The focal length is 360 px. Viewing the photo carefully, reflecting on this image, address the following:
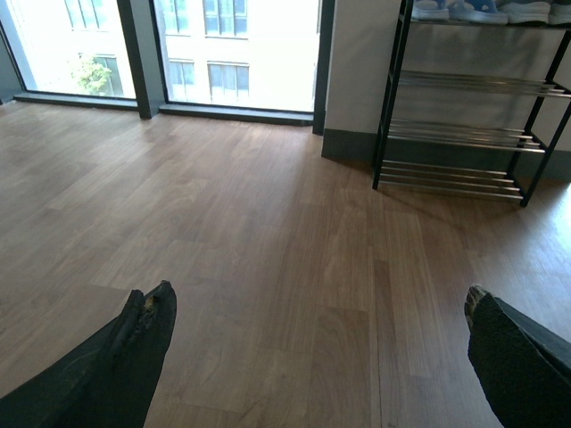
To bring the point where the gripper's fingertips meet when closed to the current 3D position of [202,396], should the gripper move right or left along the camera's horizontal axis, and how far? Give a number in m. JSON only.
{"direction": "left", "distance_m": 0.144}

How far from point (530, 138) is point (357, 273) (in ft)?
2.612

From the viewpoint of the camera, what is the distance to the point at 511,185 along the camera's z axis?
1.180 m

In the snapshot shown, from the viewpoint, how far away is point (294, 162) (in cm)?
132.9

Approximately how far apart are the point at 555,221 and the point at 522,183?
0.243 meters

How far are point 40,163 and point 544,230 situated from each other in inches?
64.77

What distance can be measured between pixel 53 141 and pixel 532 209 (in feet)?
5.795

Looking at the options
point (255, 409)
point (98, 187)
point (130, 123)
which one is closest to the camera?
point (255, 409)

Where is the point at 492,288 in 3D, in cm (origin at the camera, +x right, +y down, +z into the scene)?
(46.1, 15.5, 78.8)

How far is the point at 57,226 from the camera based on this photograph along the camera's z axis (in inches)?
37.82

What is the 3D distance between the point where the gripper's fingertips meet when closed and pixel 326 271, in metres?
0.745

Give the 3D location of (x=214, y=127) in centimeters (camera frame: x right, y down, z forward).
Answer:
(-31.9, -41.1, 160.6)

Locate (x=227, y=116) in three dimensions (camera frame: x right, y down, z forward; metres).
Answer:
(-0.267, -0.472, 1.637)

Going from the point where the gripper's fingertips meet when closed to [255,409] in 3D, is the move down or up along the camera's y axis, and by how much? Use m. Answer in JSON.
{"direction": "down", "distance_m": 0.285}

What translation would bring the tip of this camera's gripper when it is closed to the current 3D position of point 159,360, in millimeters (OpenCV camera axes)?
(-40, 14, -14)

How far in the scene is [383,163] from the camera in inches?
51.34

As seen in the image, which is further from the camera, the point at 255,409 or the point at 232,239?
the point at 232,239

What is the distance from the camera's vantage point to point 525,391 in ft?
0.250

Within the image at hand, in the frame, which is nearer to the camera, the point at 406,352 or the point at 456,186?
the point at 406,352

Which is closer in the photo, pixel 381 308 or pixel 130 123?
pixel 381 308

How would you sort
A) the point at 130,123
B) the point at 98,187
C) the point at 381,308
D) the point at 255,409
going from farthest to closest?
1. the point at 130,123
2. the point at 98,187
3. the point at 381,308
4. the point at 255,409

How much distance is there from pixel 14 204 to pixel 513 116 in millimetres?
1570

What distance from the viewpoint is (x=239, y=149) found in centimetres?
142.1

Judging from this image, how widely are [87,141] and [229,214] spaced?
0.845 m

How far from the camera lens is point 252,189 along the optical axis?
1.154m

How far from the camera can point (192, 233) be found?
0.950 meters

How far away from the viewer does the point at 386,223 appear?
100.1 centimetres
